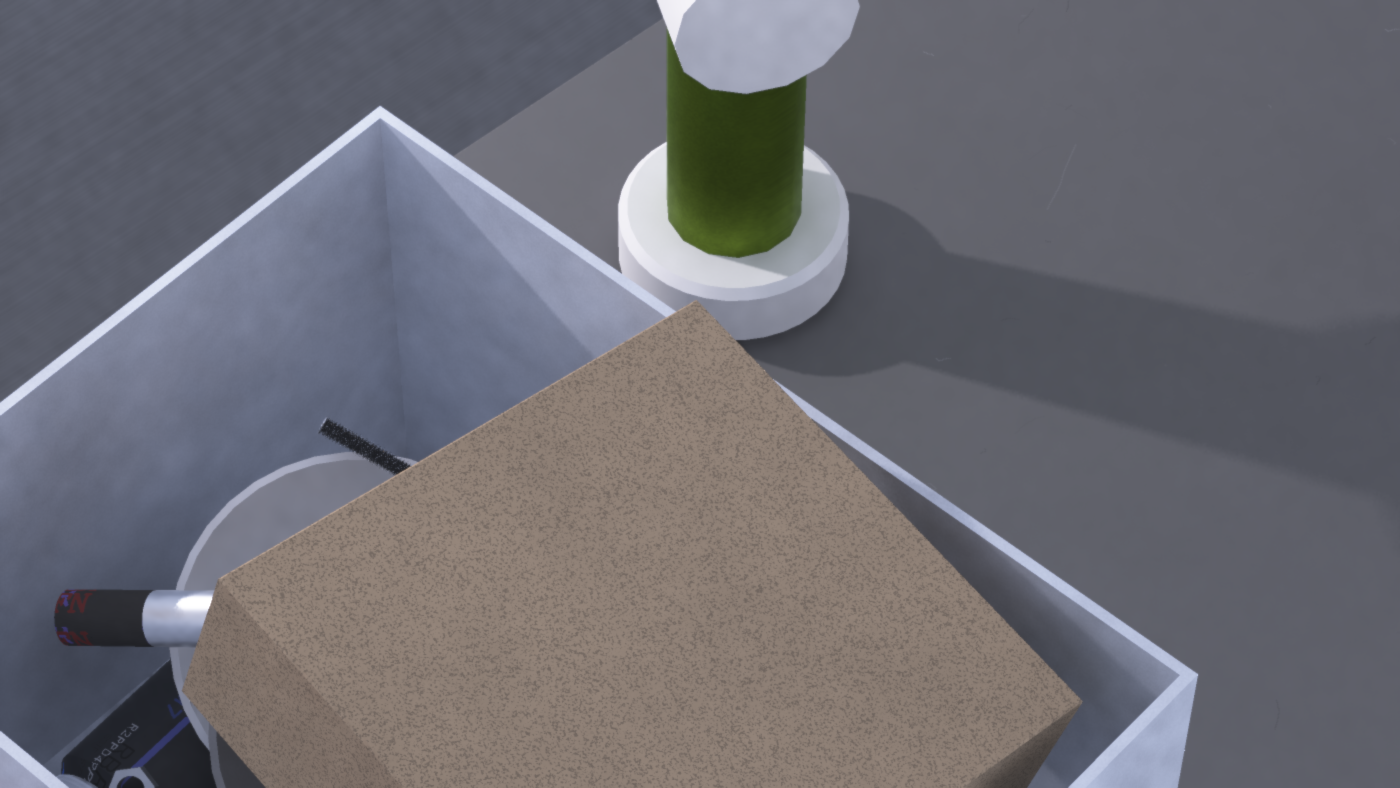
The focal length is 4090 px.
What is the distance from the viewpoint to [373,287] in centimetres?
165.7

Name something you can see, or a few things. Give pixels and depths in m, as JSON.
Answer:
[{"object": "battery", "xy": [131, 617], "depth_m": 1.502}]

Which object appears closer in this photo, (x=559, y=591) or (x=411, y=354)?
(x=559, y=591)

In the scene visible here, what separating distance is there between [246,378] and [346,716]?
0.31m

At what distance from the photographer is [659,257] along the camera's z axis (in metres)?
1.79

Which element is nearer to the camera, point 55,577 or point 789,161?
point 55,577

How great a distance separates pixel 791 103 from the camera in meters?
1.73

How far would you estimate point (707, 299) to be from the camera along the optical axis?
178.0cm

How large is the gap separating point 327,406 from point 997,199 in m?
0.35

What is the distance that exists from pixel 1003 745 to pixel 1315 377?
446 mm

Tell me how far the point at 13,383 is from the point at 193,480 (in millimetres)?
703

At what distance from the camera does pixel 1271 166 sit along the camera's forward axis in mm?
1871

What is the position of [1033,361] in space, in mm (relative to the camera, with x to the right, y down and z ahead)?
(147, -14, 1798)

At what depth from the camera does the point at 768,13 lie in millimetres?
1653

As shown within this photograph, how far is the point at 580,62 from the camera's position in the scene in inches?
99.17

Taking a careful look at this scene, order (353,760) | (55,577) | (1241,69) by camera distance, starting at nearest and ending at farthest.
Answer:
(353,760) → (55,577) → (1241,69)

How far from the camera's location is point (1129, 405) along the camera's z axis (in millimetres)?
1784

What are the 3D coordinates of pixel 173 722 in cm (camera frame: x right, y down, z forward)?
(-20.1, 12.5, 156.1)
